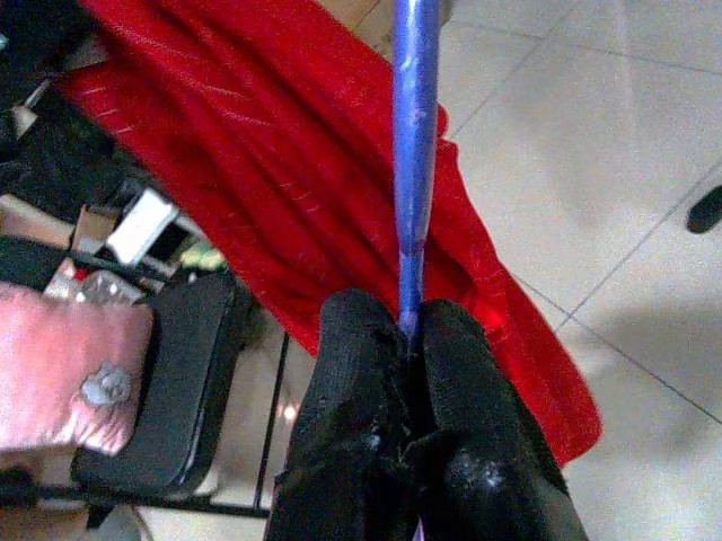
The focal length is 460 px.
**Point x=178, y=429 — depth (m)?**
That's 0.729 m.

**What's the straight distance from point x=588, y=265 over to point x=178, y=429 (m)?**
roughly 0.747 m

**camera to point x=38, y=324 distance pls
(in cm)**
Close to 73.9 cm.

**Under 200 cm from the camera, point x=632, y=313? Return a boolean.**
True

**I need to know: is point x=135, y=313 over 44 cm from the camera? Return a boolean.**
True

